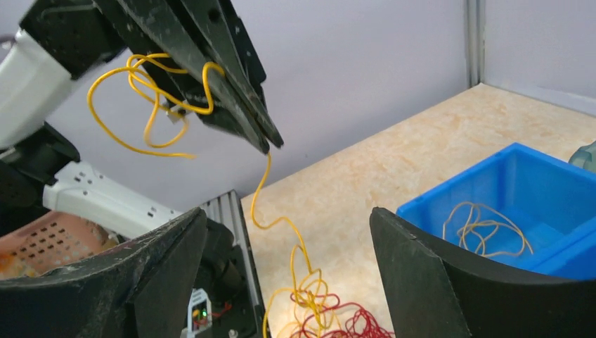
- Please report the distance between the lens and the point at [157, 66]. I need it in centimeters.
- 20.3 centimeters.
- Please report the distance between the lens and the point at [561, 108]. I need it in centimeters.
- 62.0 centimeters.
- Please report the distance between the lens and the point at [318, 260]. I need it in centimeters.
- 53.2 centimeters.
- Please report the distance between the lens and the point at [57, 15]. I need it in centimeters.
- 24.6 centimeters.
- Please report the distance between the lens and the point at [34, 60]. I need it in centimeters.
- 28.0 centimeters.
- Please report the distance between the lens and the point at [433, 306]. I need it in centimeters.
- 8.4 centimeters.
